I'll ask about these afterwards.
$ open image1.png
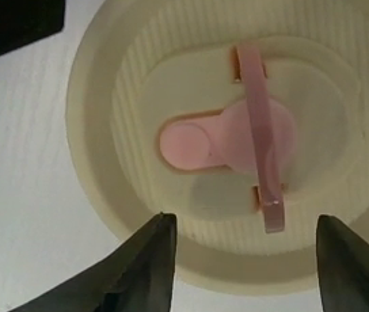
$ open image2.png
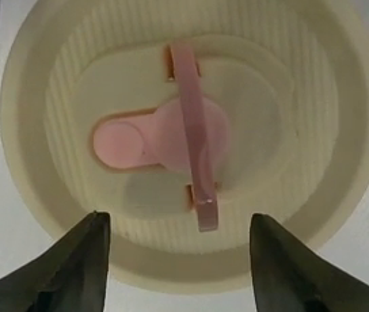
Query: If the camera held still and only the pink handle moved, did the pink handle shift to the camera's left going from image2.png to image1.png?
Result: No
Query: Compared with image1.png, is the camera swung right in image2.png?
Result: Yes
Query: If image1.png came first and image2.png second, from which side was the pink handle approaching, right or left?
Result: Right
